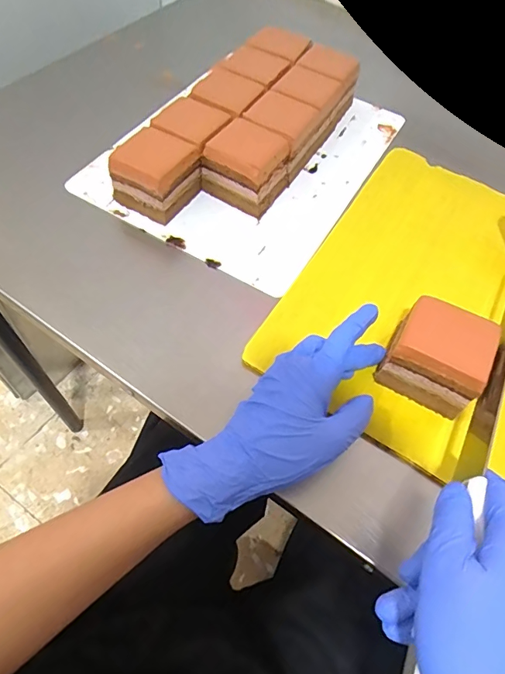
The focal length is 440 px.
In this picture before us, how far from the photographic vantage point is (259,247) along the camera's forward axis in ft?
1.348

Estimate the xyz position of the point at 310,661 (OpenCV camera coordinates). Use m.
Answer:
(0.048, 0.271, 0.365)

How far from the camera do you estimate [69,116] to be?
605 mm

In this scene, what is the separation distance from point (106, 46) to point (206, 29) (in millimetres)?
239

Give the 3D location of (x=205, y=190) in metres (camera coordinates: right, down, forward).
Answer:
(-0.047, -0.146, 0.437)

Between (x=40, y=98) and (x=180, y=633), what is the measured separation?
610 mm

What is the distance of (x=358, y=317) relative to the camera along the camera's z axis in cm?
31.2

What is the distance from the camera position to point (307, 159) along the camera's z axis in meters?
0.472

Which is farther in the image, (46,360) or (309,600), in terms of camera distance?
(46,360)

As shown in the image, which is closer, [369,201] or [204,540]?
[204,540]

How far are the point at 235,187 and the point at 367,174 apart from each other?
0.159 m

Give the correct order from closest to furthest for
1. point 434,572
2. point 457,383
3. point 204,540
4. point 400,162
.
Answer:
point 434,572
point 457,383
point 204,540
point 400,162

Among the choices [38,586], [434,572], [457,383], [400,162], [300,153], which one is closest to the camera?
[434,572]

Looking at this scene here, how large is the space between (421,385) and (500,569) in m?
0.147

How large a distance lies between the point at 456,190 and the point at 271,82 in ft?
0.741

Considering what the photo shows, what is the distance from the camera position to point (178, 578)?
1.235ft

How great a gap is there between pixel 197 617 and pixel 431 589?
0.236 metres

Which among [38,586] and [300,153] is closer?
[38,586]

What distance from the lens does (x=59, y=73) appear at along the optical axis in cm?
54.6

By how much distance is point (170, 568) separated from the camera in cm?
38.0

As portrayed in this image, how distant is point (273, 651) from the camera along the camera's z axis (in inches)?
14.38

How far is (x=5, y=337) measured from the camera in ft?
2.694

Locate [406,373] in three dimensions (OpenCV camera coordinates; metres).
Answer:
(0.113, 0.026, 0.320)
